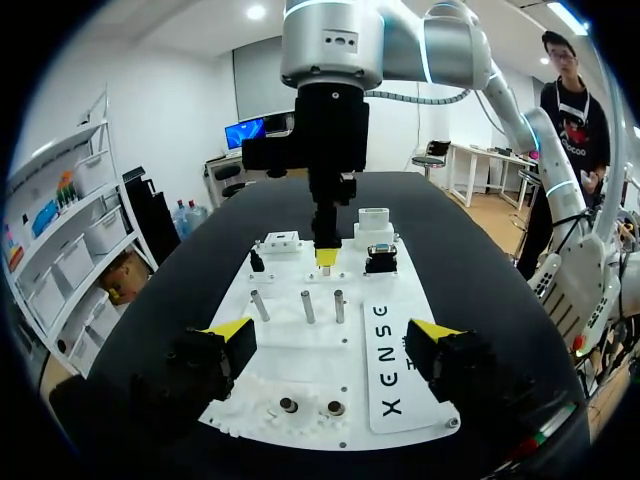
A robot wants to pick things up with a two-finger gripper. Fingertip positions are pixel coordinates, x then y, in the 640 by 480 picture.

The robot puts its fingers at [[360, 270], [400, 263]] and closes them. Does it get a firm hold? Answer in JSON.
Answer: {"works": true}

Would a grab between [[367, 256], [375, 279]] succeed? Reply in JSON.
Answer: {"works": true}

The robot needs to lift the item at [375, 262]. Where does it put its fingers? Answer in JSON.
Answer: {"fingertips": [[353, 271], [406, 262]]}

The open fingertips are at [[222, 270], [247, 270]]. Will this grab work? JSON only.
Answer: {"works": false, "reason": "misses"}

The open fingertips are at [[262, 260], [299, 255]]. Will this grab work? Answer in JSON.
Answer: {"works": false, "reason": "misses"}

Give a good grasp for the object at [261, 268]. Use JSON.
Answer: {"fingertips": [[246, 270], [274, 270]]}

